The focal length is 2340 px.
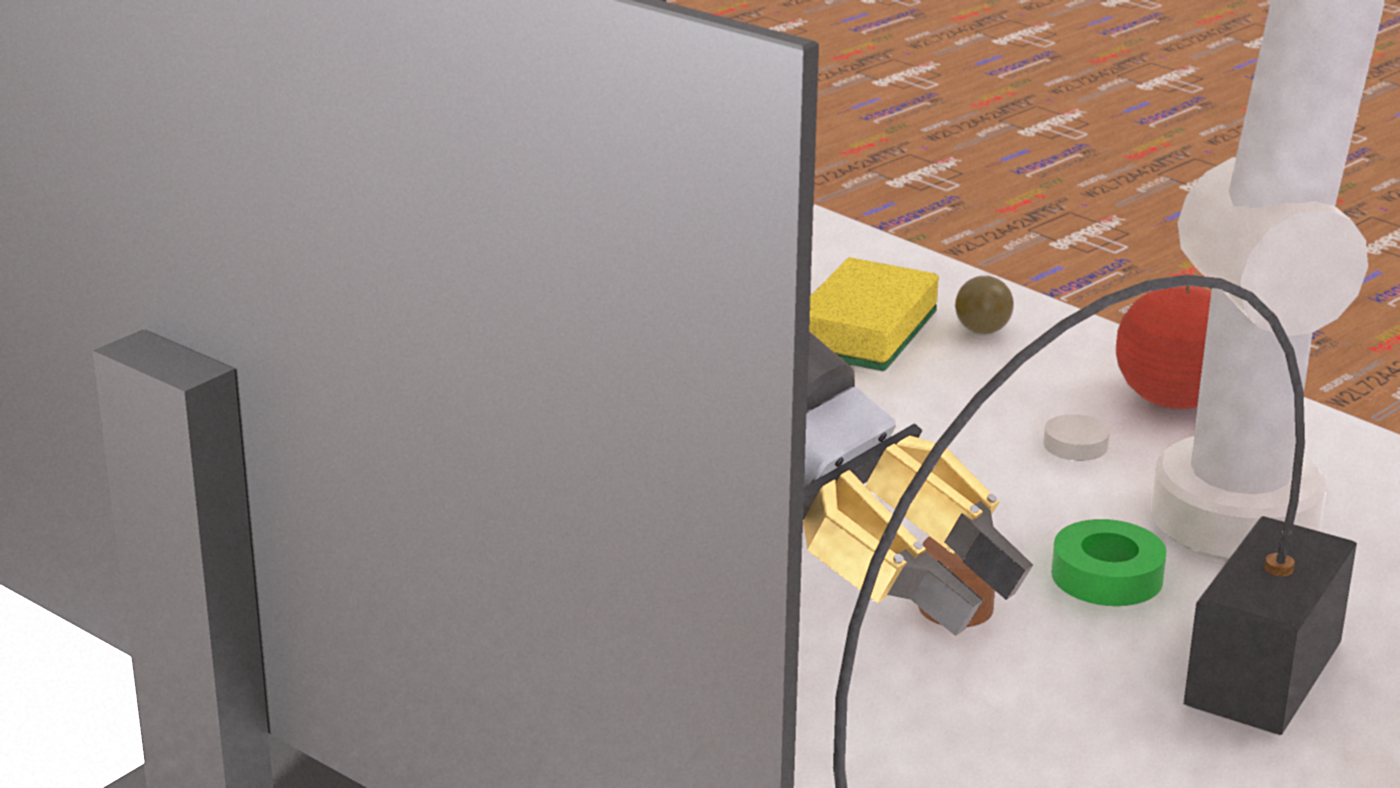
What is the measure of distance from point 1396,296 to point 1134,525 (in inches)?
75.92

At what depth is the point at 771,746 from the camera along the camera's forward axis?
0.793 m

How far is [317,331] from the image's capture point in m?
0.871

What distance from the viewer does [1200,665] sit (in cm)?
118.2

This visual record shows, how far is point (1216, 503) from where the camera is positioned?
4.310ft

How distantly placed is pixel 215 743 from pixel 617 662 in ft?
0.751

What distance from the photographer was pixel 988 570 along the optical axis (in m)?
1.064

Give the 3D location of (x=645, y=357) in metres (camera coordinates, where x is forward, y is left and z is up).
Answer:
(0.764, 0.018, 0.012)

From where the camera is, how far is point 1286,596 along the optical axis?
3.841 feet

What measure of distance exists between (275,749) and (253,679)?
0.589ft

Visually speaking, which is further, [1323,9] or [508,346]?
[1323,9]

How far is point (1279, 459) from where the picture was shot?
1.317m

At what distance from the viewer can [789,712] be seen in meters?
0.787

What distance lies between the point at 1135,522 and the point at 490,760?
0.576m

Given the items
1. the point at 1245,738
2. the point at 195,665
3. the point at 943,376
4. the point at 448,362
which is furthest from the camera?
the point at 943,376

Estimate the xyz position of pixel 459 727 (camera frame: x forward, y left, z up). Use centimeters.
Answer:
(90.4, 9.3, -12.9)

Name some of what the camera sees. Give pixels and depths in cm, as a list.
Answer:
- ball (984, 304): 155.9 cm
- cap (1076, 437): 143.0 cm

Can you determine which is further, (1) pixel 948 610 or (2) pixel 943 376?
(2) pixel 943 376
